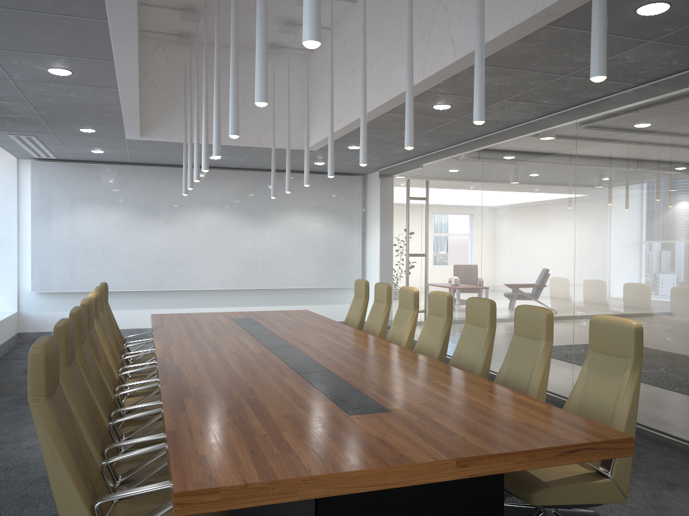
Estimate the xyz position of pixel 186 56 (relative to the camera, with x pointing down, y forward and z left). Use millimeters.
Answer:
(-3084, 9131, 2425)

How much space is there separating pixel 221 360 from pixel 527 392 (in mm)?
2521

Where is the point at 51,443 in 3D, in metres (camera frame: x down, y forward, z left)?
(0.86, 2.77, 1.36)

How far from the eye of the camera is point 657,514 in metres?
4.21

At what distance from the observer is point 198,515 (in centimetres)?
313

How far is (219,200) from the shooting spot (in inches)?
483

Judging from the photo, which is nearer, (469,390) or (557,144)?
(469,390)

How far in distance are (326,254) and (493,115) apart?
637cm

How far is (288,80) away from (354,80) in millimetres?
1139

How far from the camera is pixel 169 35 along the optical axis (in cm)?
876

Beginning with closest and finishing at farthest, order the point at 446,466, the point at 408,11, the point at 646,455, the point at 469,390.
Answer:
the point at 446,466, the point at 469,390, the point at 408,11, the point at 646,455

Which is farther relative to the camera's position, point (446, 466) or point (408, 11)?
point (408, 11)

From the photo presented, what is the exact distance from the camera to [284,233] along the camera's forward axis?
12730mm

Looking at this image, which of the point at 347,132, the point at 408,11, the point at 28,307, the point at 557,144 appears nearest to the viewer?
the point at 408,11

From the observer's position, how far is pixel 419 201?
10765 mm

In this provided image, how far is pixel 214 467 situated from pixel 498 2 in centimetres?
387

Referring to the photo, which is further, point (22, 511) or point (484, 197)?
point (484, 197)

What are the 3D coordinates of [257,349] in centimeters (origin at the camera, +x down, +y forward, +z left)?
(87, 563, 82)

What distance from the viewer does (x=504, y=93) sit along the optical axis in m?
6.29

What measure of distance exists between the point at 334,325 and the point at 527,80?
11.8ft

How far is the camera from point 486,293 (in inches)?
341

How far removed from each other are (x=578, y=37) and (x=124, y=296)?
32.5 feet

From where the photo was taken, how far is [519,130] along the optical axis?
7.87 metres
